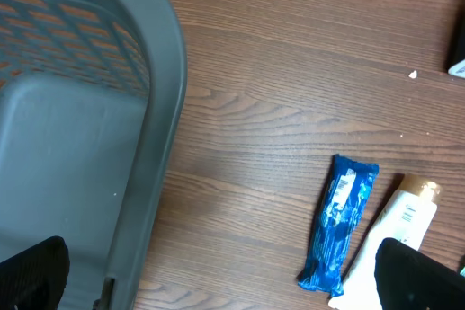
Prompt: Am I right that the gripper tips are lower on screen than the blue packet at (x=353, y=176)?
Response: yes

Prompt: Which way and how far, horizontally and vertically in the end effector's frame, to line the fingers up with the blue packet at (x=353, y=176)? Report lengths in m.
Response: right 0.179 m, down 0.127 m

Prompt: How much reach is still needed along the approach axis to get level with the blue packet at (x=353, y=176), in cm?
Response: 26.0 cm

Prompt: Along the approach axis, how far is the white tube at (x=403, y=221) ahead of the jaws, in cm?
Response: 22.5 cm

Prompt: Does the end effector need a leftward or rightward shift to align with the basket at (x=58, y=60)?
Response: left

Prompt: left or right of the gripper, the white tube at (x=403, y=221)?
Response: right

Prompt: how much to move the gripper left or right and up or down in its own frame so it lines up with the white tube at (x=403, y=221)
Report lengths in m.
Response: right 0.239 m, down 0.174 m

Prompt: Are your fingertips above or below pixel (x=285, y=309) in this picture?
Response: above

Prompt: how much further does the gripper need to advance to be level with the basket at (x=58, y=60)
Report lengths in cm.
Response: 26.7 cm

